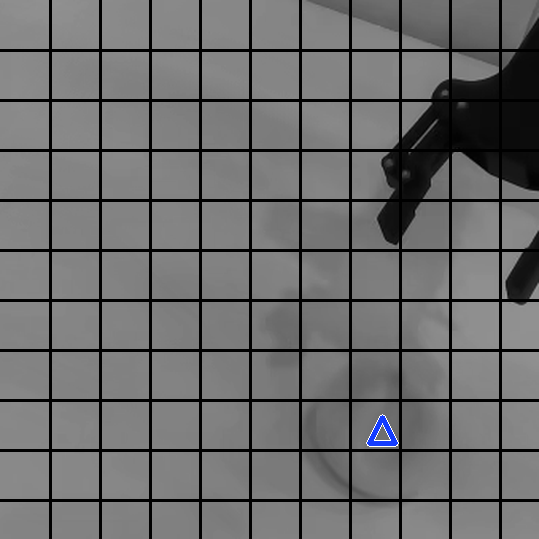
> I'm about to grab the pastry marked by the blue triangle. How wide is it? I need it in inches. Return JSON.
{"answer_in": 2.7}
